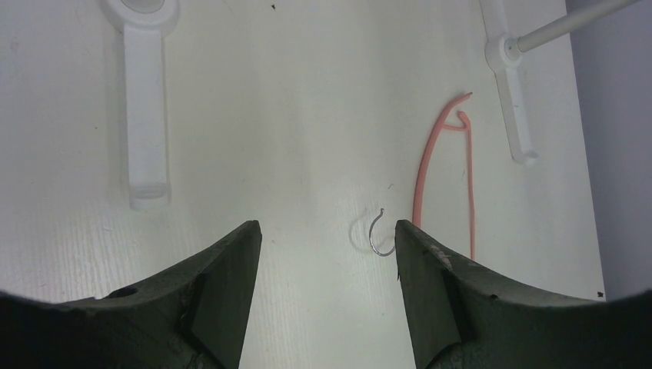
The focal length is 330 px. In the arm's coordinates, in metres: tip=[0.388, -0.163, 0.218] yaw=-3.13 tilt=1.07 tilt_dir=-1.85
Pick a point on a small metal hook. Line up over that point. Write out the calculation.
Small metal hook: at (377, 251)
Spot straight below the gripper: (235, 226)
Offset right in the picture ≈ 0.170 m
Offset up in the picture ≈ -0.032 m
Picture right, in the arm's axes = (cos(yaw), sin(yaw)) = (cos(-3.13), sin(-3.13)) = (-1.000, -0.012)
Picture up, in the arm's axes = (-sin(yaw), cos(yaw)) = (0.012, -1.000)
Move = offset right × picture right + offset up × picture up = 0.170 × (-1.000, -0.012) + (-0.032) × (0.012, -1.000) = (-0.170, 0.030) m
Target = tip + move = (0.388, -0.163) + (-0.170, 0.030) = (0.218, -0.133) m
Length of the move = √((-0.170)² + 0.030²) = 0.173 m
Already lined up (within 0.02 m)? 0.173 ≥ 0.02, so no
